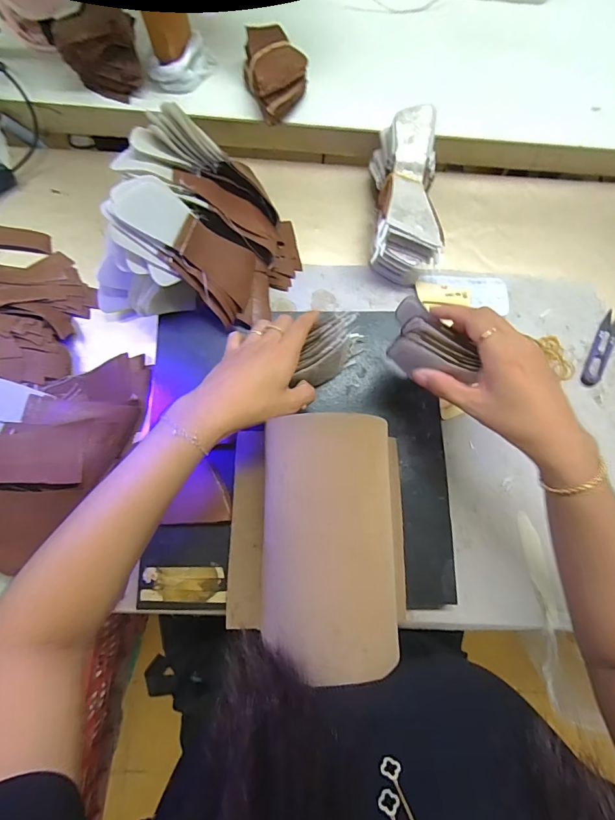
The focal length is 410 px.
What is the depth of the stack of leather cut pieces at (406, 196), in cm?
45.9
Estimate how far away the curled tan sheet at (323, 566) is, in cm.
30.0
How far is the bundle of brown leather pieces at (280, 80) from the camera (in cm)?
47.2
